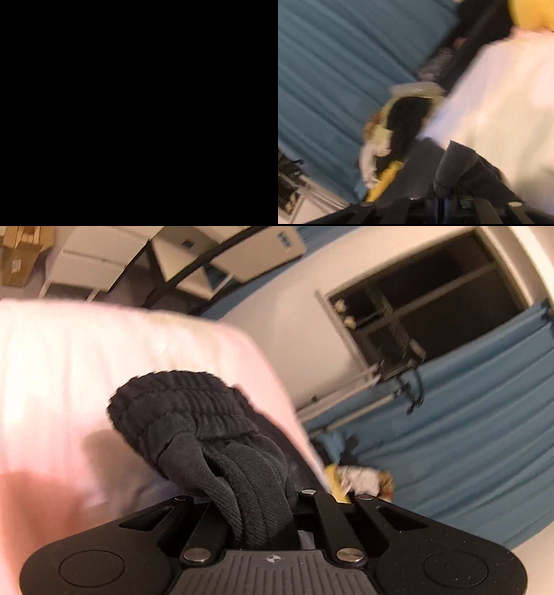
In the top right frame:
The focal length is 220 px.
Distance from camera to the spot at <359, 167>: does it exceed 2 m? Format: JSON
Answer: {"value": false}
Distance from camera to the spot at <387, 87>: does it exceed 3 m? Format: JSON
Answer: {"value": false}
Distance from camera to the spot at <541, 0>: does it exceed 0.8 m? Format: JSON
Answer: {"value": false}
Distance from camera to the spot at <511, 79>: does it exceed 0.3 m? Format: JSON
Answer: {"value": true}
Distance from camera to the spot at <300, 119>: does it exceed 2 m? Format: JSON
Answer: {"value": false}
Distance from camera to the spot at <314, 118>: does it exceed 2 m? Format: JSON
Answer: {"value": false}
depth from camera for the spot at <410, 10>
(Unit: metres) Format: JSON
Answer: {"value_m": 1.67}
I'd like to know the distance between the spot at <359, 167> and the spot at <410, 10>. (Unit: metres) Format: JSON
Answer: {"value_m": 1.33}
